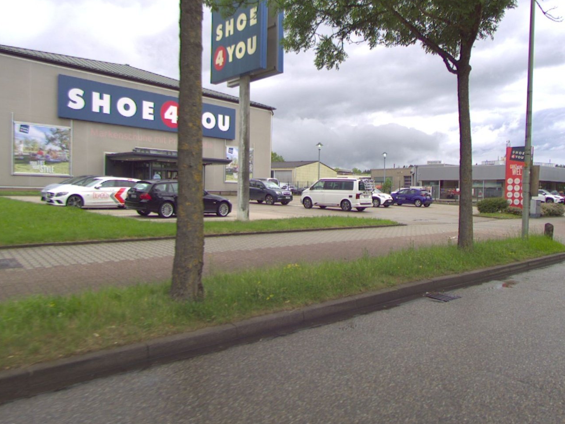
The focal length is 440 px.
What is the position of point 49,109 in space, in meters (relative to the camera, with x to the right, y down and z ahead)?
(-18.36, -7.77, 34.88)

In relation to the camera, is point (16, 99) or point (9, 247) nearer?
point (9, 247)

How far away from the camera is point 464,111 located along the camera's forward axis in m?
9.70

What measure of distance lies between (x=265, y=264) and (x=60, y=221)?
7468mm

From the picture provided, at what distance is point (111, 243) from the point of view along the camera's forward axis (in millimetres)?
10335

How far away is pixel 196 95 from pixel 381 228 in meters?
11.4

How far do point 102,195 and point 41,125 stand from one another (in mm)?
19045

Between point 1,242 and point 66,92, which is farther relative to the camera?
point 66,92

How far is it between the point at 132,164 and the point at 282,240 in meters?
31.2

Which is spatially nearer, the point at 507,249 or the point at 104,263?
the point at 104,263

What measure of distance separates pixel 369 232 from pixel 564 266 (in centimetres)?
590

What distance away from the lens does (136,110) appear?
39685mm

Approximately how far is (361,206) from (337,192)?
165 centimetres

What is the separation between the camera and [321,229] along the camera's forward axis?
47.8 ft

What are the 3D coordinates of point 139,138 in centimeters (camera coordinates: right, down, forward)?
(-1309, -650, 4031)

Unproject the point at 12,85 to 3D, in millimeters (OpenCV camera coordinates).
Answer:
(-20052, -9050, 33048)

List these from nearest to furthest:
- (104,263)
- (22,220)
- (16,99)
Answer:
(104,263), (22,220), (16,99)

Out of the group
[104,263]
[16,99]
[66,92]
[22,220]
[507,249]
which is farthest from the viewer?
[66,92]

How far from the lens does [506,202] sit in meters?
26.6

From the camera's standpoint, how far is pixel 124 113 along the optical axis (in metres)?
39.0

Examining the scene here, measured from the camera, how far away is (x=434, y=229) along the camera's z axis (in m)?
16.0

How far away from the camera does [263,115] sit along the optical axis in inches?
2014

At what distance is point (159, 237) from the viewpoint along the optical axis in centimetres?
1129
